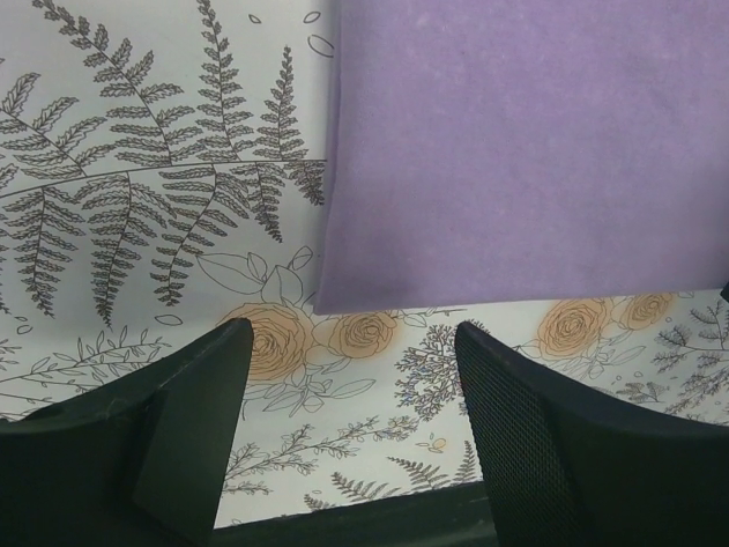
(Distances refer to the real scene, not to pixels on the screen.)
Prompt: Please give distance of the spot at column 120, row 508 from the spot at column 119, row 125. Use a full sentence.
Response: The distance from the spot at column 120, row 508 to the spot at column 119, row 125 is 10.3 centimeters.

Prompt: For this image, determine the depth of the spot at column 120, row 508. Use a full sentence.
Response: From where the picture was taken, the spot at column 120, row 508 is about 6.9 centimeters away.

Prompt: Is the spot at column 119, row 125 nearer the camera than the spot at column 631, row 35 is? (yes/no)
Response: Yes.

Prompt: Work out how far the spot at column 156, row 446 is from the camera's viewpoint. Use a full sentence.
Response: In this image, the depth of the spot at column 156, row 446 is roughly 8.1 centimeters.

